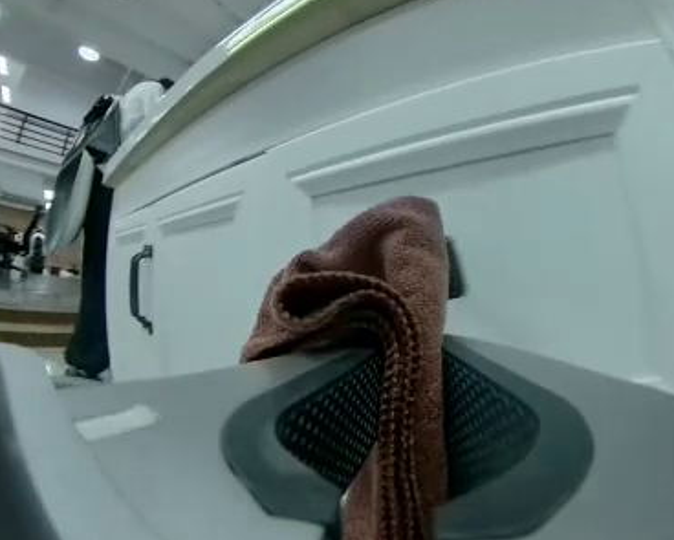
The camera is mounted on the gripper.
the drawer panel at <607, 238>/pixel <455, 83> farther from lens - pixel <455, 83>
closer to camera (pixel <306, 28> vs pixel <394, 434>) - pixel <394, 434>
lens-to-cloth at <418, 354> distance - 9.6 centimeters
